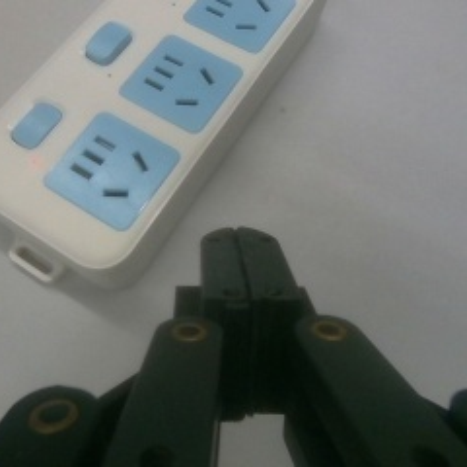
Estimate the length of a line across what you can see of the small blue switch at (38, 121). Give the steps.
Physical size: about 1.9 cm
Edges: (18, 145), (53, 105)
Apparent size = sqrt((53 - 18)^2 + (145 - 105)^2) = 53 px
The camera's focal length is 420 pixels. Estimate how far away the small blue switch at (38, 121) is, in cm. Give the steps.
Distance = focal length * physical size / apparent size = 420 * 1.9 / 53 = 15.1 cm
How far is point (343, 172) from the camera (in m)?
0.175
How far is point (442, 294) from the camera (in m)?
0.158
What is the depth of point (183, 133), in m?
0.145
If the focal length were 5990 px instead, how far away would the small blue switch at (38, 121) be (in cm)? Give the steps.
Distance = focal length * physical size / apparent size = 5990 * 1.9 / 53 = 214.7 cm
